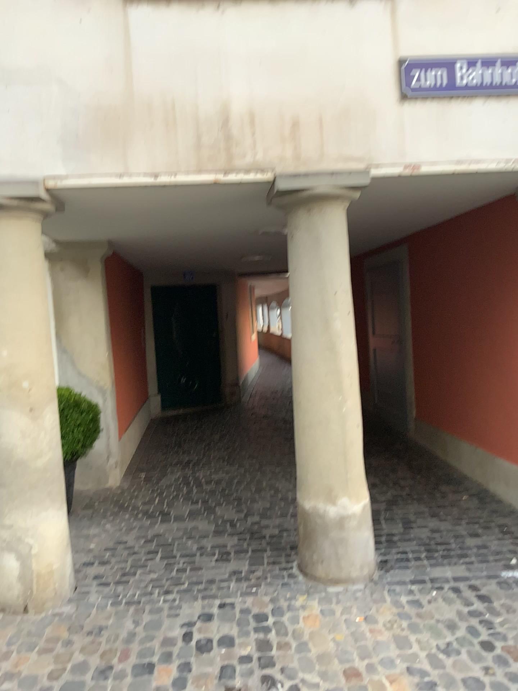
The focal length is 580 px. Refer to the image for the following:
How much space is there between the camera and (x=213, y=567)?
11.2ft

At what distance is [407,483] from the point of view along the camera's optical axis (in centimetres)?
470

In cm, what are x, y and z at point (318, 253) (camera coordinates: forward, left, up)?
(313, -32, 49)

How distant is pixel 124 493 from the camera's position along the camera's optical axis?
15.6 feet

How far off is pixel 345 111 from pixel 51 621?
120 inches

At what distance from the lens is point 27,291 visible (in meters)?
3.02

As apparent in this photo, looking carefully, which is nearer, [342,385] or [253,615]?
[253,615]

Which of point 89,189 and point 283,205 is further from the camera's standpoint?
point 283,205

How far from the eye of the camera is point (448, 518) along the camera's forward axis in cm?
395

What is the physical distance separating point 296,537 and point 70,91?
283 cm

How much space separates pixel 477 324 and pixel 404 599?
7.72 ft

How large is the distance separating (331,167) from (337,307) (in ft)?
2.45

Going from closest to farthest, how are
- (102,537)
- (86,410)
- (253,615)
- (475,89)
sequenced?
(253,615) < (475,89) < (102,537) < (86,410)

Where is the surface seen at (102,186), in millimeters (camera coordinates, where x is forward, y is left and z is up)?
(2969, 812, 810)

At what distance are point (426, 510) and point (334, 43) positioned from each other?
3.08 meters

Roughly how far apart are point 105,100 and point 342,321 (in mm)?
1705

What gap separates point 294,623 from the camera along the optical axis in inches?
109

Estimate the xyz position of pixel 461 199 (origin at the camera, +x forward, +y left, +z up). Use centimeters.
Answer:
(424, -148, 106)

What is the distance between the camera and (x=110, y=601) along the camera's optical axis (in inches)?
121

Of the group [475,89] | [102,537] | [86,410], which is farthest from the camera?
[86,410]

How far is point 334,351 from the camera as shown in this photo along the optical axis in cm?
317

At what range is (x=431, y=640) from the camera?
2.60m

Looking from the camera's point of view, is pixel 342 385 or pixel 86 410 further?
pixel 86 410
